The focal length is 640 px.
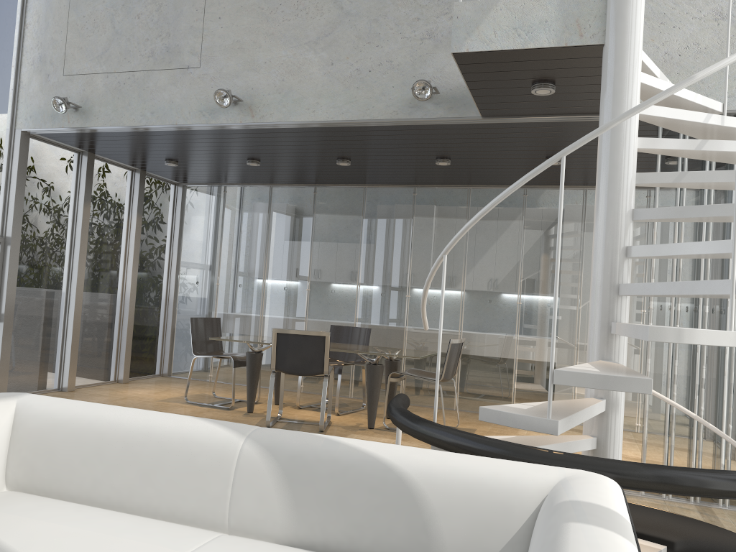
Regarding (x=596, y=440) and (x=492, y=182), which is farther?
(x=492, y=182)

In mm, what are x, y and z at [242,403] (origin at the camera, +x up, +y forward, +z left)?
(-1419, 7089, 1395)

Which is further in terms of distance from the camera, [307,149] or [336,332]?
[336,332]

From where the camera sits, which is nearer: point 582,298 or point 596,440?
point 596,440

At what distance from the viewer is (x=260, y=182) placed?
837 cm

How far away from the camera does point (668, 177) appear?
3.32 metres

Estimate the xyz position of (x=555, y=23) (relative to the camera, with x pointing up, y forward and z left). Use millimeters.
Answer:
(1403, 3541, -1044)

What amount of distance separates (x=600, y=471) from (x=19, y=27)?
22.1ft

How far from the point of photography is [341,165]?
7.01 meters

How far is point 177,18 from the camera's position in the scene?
5.83m

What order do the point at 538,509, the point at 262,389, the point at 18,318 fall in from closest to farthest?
the point at 538,509, the point at 18,318, the point at 262,389

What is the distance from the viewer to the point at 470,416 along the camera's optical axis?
7255 millimetres

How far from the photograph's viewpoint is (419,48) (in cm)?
509

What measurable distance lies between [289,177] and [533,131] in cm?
355

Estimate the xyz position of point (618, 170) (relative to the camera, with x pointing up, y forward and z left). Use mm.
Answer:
(551, 3338, -1312)

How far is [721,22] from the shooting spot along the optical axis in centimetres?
442

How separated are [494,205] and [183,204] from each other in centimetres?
697

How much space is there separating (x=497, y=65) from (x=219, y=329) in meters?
4.73

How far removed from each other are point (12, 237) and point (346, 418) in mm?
3789

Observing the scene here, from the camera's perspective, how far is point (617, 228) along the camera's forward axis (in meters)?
3.32

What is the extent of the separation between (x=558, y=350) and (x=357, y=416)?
2420 millimetres

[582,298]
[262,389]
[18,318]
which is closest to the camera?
[18,318]

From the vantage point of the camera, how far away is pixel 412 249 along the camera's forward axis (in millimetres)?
7829
